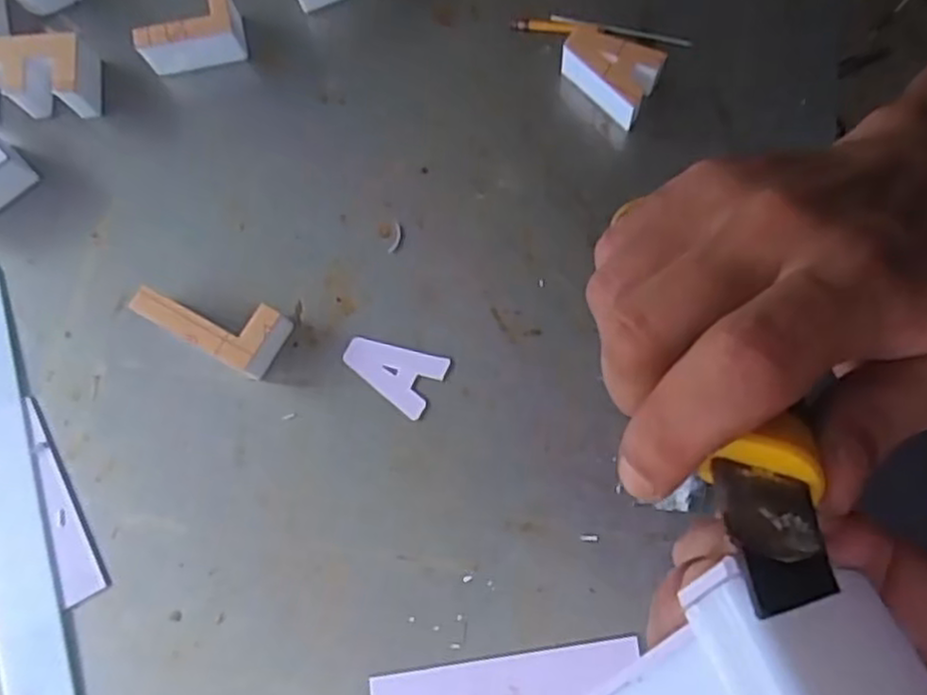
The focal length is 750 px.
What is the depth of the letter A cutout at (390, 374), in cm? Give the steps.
Opposite edges: (343, 355), (426, 405)
True span ≈ 8.2 cm
Span in the image = √((426 − 343)² + (405 − 355)²) = 97 px
Distance = focal length × true span ÷ span in the image = 750 × 8.2 ÷ 97 = 63.4 cm
